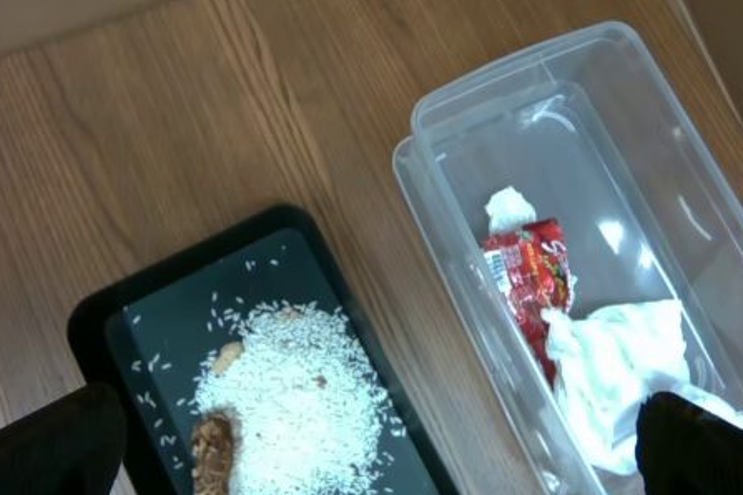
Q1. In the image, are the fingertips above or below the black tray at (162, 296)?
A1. The fingertips appear below the black tray at (162, 296) in the image.

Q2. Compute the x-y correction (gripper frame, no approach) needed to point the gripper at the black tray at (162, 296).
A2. Shift 6.7 inches to the left and 6.2 inches down.

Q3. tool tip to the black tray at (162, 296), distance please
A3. The gap is 14.0 inches.

